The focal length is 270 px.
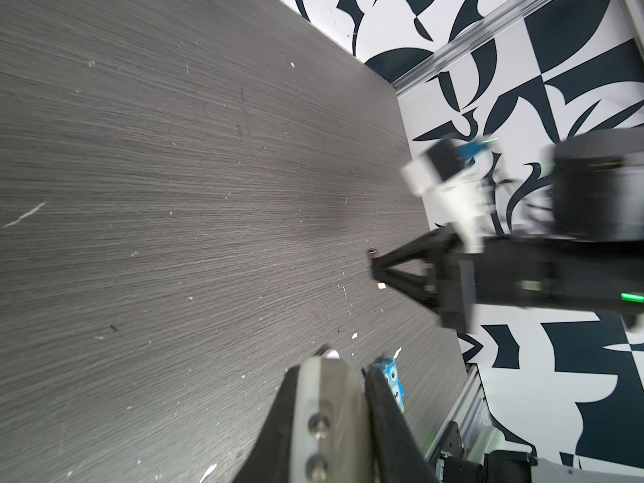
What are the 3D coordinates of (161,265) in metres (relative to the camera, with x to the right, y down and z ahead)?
(-0.131, 0.018, 0.227)

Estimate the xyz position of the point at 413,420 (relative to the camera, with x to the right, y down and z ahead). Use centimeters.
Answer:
(14.9, 26.8, 43.8)

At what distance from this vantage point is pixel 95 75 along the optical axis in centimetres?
21.9

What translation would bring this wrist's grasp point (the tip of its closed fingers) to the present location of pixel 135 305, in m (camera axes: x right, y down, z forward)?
(-0.142, -0.003, 0.113)

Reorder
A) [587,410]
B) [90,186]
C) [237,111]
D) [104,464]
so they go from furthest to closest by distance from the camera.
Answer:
[587,410]
[237,111]
[90,186]
[104,464]

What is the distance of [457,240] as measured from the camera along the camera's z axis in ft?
0.764

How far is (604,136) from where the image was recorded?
15.6 centimetres

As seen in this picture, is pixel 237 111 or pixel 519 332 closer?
pixel 237 111

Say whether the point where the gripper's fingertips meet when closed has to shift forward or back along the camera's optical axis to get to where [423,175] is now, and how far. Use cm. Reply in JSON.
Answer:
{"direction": "forward", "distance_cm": 12.6}

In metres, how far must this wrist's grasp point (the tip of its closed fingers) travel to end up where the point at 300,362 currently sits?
0.225

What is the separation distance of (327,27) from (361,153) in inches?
10.02

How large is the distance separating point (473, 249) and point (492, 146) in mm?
533

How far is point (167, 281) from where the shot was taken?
22.7 cm

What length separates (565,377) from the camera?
1.865 ft

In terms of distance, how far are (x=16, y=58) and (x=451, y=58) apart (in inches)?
30.62

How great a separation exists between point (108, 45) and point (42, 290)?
192mm

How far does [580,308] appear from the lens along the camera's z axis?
0.632ft

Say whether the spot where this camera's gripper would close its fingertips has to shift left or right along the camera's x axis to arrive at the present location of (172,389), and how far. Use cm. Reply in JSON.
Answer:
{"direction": "left", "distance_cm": 11.7}

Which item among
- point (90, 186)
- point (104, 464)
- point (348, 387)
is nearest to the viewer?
point (348, 387)

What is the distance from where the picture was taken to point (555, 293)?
0.196 metres

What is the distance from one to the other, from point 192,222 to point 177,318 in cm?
7.9

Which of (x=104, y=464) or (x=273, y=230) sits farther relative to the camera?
(x=273, y=230)

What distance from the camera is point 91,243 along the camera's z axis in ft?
0.650

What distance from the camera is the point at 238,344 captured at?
0.259 metres

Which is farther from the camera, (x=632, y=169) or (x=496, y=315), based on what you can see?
(x=496, y=315)

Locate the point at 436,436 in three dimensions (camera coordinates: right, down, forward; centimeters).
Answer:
(20.2, 31.8, 47.8)

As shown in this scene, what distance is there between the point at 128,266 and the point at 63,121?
10.7 centimetres
